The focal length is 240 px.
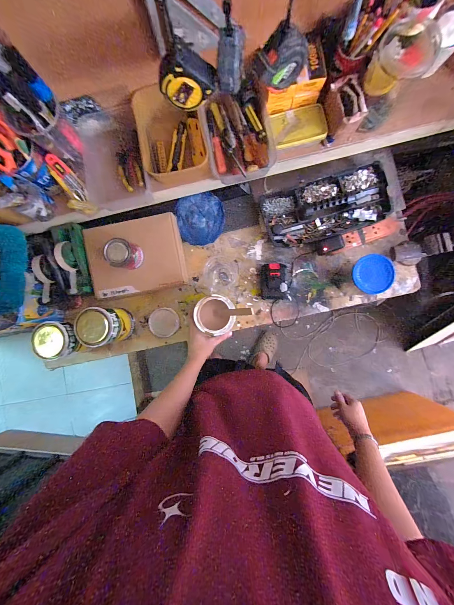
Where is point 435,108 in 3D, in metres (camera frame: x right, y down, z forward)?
(0.555, -0.515, 0.625)

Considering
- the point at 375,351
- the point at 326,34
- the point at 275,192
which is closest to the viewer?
the point at 326,34

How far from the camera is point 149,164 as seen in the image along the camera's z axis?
578 millimetres

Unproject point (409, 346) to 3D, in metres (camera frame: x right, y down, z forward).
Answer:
(0.989, 0.236, 1.275)

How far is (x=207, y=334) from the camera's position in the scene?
60.6cm

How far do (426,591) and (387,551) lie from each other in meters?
0.048

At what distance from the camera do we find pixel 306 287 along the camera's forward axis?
28.10 inches

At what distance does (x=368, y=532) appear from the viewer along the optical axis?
249 millimetres

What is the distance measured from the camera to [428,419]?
1.105m

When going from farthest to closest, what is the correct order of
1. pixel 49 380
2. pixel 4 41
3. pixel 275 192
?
pixel 49 380 > pixel 275 192 > pixel 4 41

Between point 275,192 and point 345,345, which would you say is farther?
point 345,345

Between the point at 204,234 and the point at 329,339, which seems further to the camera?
the point at 329,339

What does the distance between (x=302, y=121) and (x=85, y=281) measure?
710mm

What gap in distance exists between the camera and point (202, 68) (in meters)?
0.314

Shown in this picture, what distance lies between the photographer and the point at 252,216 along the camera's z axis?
729 mm

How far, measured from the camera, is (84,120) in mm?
563

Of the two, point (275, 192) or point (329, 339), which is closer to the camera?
point (275, 192)

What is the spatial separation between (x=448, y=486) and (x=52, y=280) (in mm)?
1977

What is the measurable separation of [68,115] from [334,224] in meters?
0.721

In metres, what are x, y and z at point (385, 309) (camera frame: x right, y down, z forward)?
(0.872, 0.039, 1.292)

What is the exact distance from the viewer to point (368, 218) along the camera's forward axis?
2.199 feet

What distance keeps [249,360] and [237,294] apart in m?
0.743

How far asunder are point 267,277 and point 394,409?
3.845 feet
